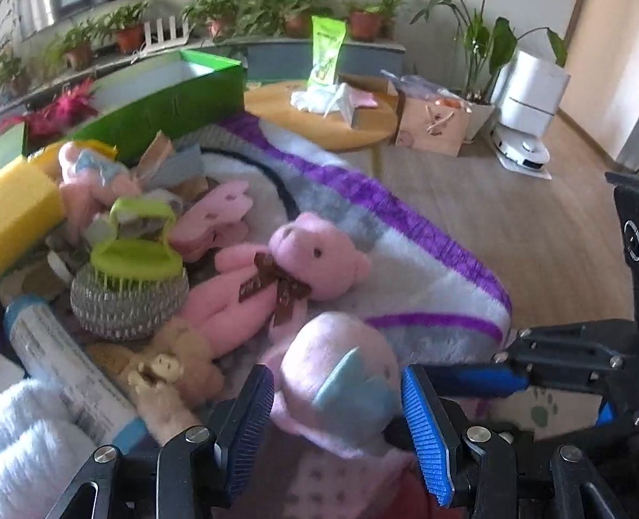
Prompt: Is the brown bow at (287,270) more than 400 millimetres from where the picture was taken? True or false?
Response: False

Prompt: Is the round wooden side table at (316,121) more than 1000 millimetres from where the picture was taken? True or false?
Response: False

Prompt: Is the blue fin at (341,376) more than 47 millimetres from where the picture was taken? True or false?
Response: True

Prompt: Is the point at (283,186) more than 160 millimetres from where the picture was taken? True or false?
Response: True

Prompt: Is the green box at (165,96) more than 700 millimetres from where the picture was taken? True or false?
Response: False

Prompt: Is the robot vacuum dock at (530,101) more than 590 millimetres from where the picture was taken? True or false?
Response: True

